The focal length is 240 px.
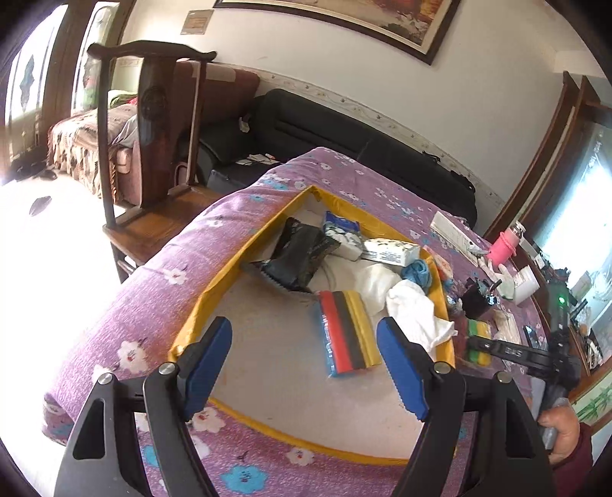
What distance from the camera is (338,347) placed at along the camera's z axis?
0.19m

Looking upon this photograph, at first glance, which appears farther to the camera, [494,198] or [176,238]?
[494,198]

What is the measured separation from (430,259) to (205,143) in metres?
1.22

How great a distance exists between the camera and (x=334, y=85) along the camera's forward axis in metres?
1.43

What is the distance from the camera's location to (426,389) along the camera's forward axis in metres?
0.06

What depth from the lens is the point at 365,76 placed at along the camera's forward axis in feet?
4.38

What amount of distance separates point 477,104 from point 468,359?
2.00 metres

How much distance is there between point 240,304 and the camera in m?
0.19

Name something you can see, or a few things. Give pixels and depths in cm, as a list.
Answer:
- wooden chair (153, 125): 49.1 cm
- yellow box (214, 294): 16.4 cm
- black pouch (296, 256): 21.3 cm

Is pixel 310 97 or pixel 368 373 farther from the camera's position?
pixel 310 97

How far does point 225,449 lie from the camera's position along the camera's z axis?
10.3 centimetres

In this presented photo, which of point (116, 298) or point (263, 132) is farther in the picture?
point (263, 132)

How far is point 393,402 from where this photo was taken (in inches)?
6.98

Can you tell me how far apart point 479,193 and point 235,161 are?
1.94 meters

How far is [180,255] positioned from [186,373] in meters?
0.17

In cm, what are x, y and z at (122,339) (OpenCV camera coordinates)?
(-13.2, 5.9, 12.5)

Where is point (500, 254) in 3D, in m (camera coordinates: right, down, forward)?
(0.675, -0.008, 0.605)

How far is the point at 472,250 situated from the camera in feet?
1.96
